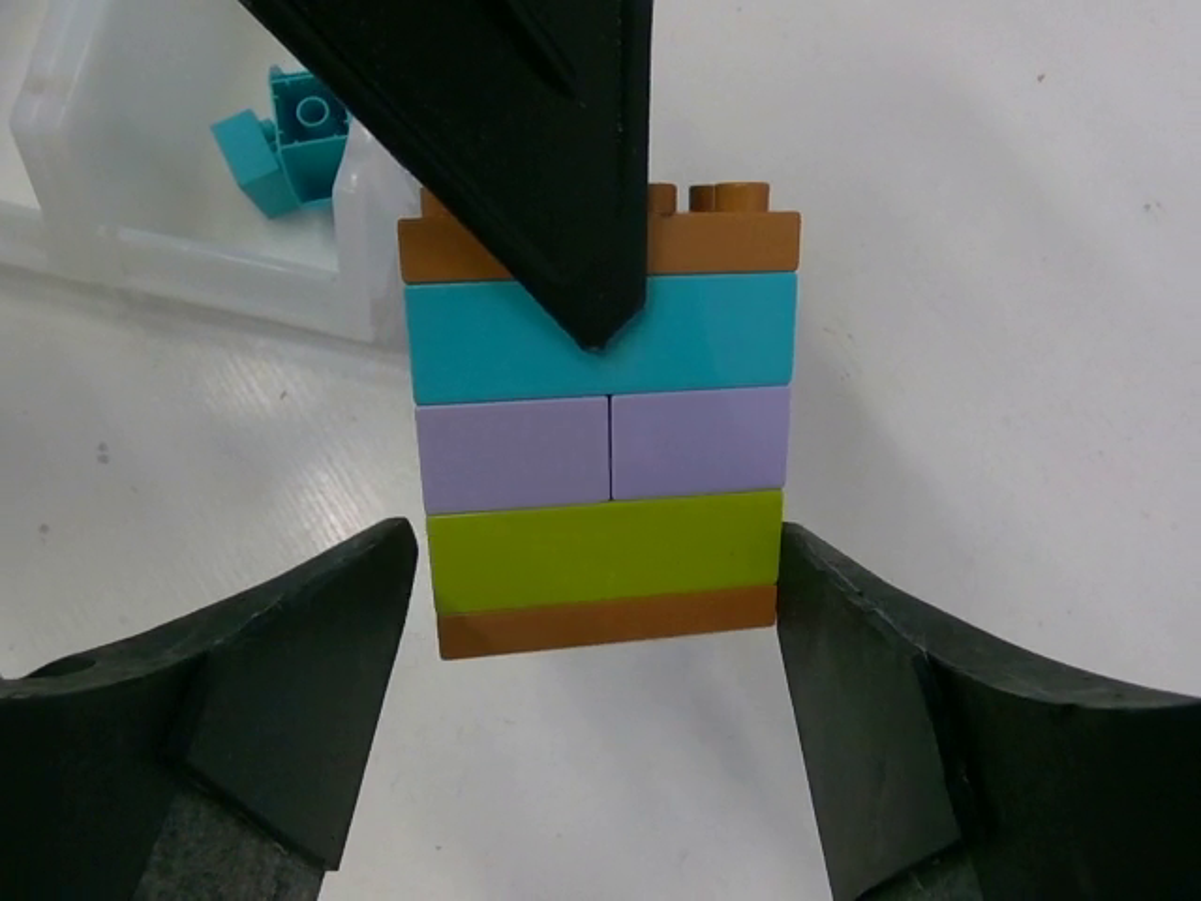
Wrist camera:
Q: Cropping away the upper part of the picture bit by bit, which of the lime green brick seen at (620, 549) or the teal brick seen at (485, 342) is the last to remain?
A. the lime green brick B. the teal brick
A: A
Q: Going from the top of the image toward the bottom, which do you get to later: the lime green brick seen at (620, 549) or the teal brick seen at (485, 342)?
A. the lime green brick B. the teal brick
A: A
